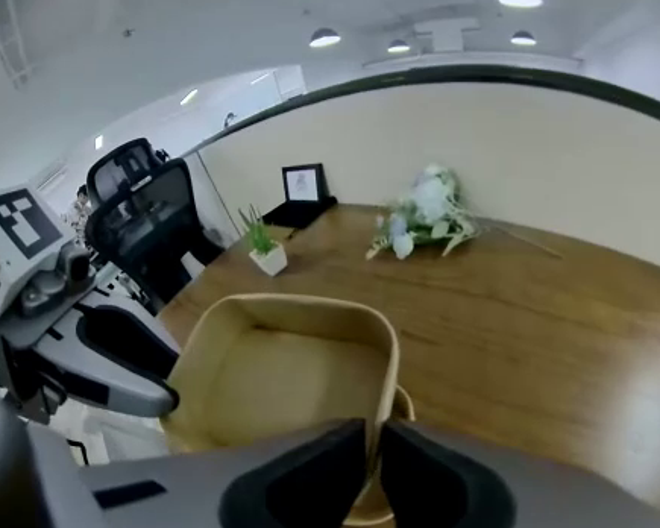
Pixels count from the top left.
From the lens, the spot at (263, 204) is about 86.7 cm away.
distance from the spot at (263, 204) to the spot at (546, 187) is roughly 84.6 cm
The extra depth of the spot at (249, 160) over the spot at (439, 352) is 54.3 cm.
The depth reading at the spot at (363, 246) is 43.0 cm.
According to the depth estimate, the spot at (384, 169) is 48.6 cm from the camera.
